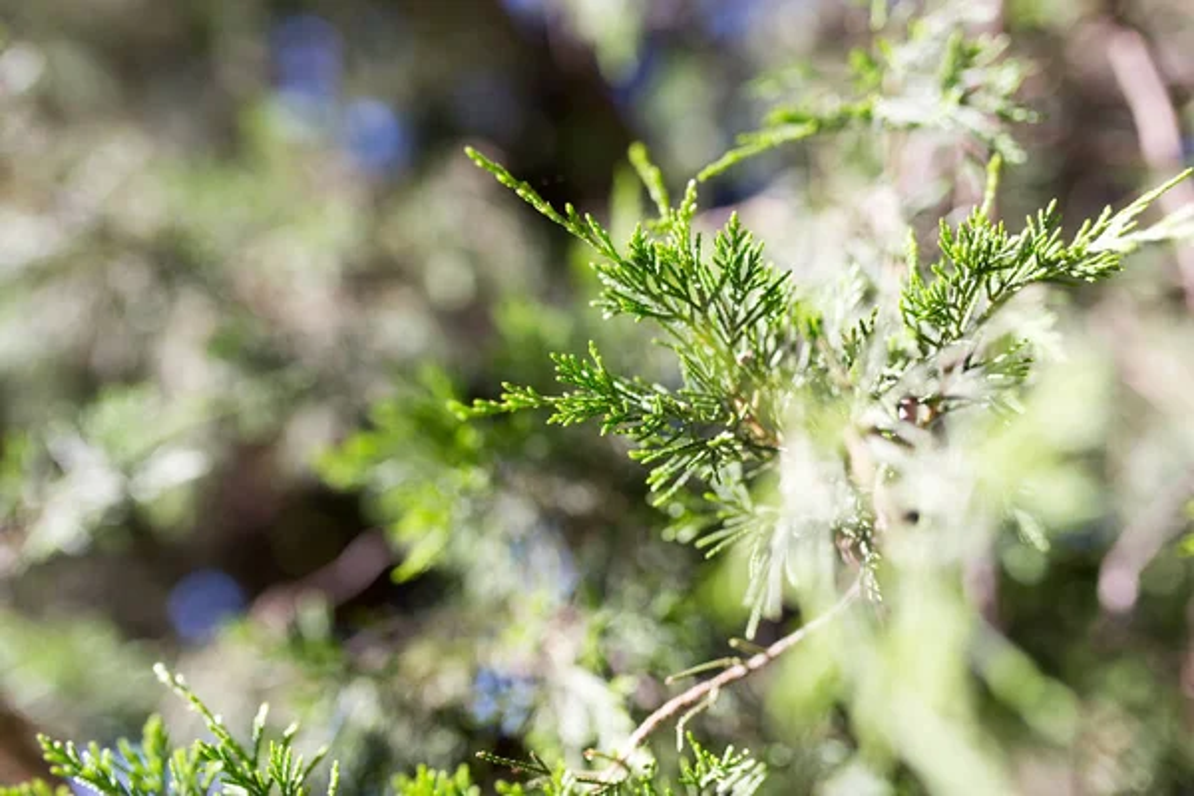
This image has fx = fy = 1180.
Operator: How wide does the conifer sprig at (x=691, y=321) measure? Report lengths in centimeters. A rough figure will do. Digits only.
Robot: 5
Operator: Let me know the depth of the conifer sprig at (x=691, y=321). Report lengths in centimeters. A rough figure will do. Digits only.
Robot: 19
